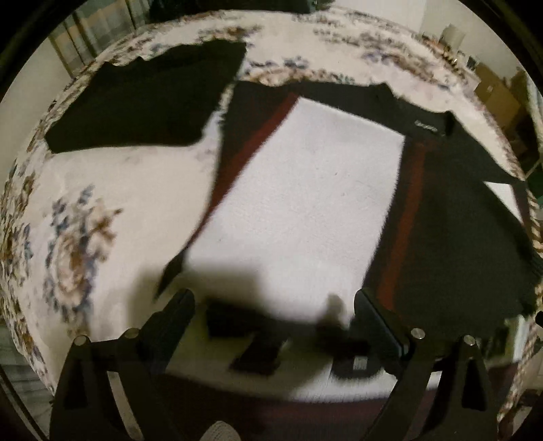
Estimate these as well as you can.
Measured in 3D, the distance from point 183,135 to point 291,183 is 14 centimeters.
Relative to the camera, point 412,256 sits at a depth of 17 centimeters.
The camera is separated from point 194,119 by 22 centimeters.
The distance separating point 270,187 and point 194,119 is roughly 14 centimeters.
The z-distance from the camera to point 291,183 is 19 centimeters.
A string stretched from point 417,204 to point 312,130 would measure 14 centimeters.
